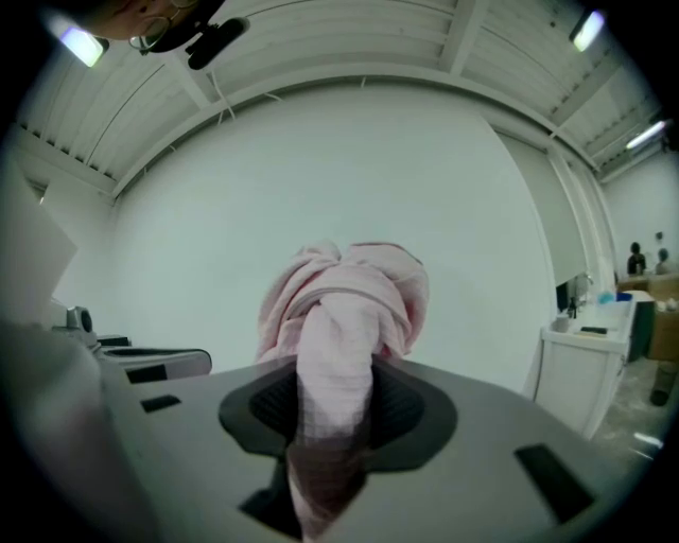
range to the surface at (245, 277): 0.621 m
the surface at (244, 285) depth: 0.616 m
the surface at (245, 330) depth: 0.590 m
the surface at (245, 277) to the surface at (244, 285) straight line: 0.036 m
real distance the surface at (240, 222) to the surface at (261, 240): 0.164 m
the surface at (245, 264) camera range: 0.629 m
